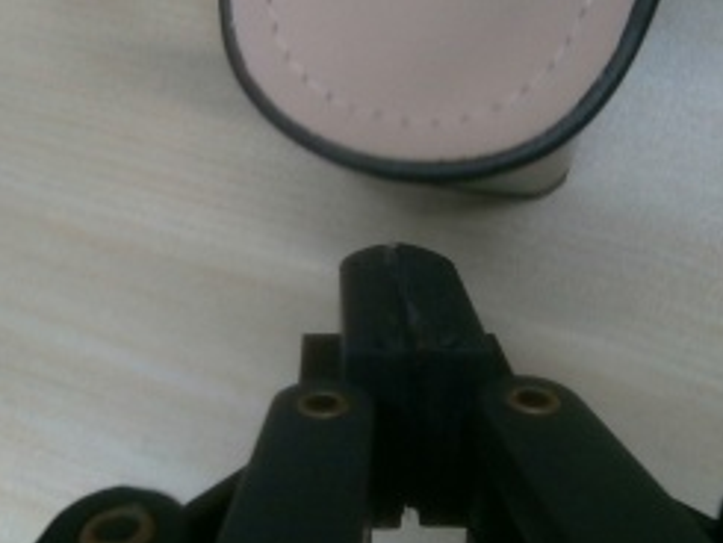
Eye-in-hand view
Prompt: How much is the distance from the spot at (101, 405) to the spot at (219, 447)?
1) 2 inches 2) 5 inches 3) 1 inch
Response: 3) 1 inch

Prompt: What is the distance between the spot at (417, 352) and the spot at (92, 134), measured point to point?
1) 6 inches 2) 4 inches
Response: 2) 4 inches

Prompt: Which of these is closer to the viewer: the spot at (101, 405) or the spot at (417, 352)?
1) the spot at (101, 405) 2) the spot at (417, 352)
Response: 2) the spot at (417, 352)

Prompt: What's the straight distance from the spot at (697, 16) over to the spot at (258, 264)? Roughly is fine.
Response: 4 inches

